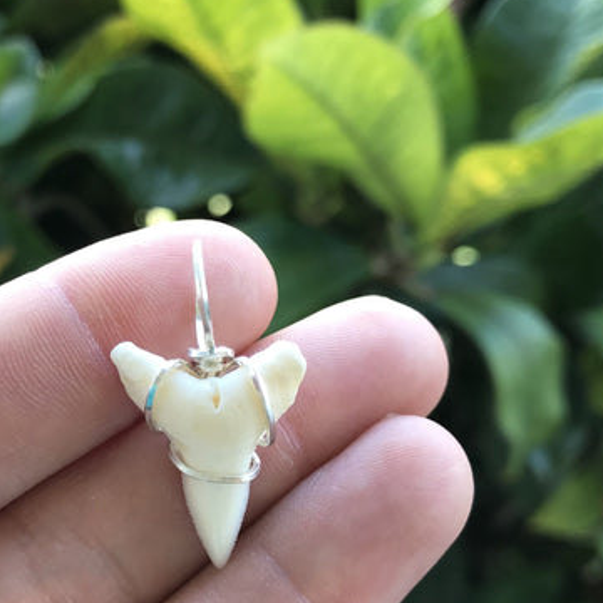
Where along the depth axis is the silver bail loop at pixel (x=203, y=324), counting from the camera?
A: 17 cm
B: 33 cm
A: 17 cm
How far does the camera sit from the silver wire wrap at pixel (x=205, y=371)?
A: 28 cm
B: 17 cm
B: 17 cm
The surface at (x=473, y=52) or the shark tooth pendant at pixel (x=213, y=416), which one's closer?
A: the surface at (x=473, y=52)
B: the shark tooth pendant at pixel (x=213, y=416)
B: the shark tooth pendant at pixel (x=213, y=416)
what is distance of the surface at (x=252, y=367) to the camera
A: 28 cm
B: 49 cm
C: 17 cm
C: 17 cm
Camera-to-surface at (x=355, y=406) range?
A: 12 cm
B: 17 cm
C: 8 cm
B: 17 cm
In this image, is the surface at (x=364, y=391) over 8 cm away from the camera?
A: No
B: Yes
B: Yes
